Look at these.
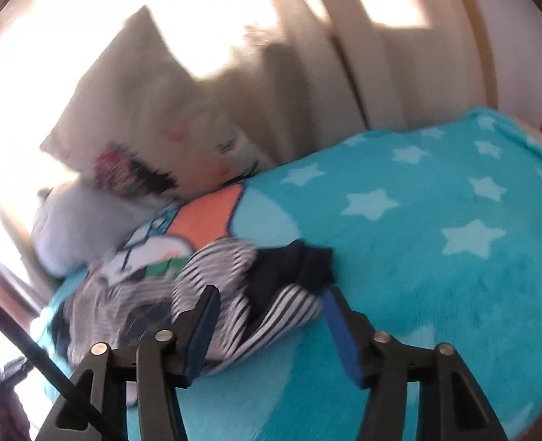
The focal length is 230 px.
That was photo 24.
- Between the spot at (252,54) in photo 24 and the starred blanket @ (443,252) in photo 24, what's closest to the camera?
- The starred blanket @ (443,252) in photo 24
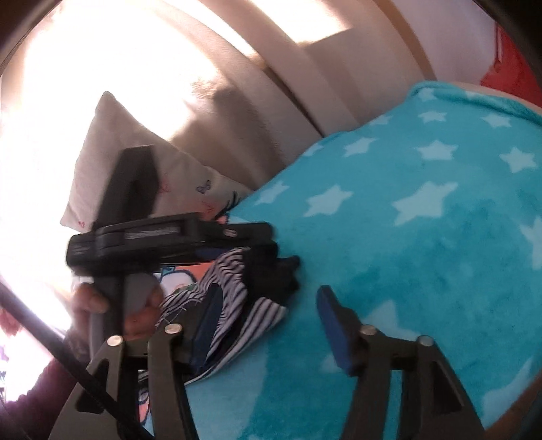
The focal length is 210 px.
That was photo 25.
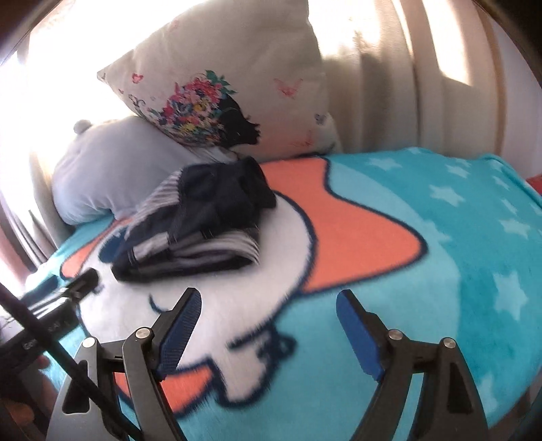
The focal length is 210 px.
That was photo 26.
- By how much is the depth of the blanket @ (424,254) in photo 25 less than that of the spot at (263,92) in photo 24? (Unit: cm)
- 21.4 centimeters
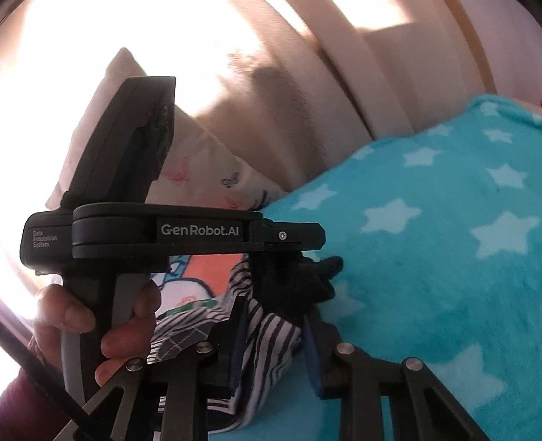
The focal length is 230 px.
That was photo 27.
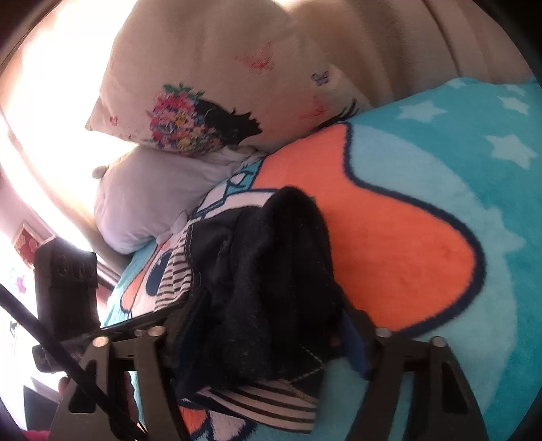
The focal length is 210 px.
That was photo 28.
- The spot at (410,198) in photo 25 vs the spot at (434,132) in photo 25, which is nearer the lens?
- The spot at (410,198) in photo 25
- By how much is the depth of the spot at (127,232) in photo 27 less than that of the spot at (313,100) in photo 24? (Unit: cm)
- 26.6 centimeters
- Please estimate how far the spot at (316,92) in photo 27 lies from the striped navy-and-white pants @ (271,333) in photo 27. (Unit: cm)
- About 31.9 centimeters
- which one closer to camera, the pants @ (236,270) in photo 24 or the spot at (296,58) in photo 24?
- The pants @ (236,270) in photo 24
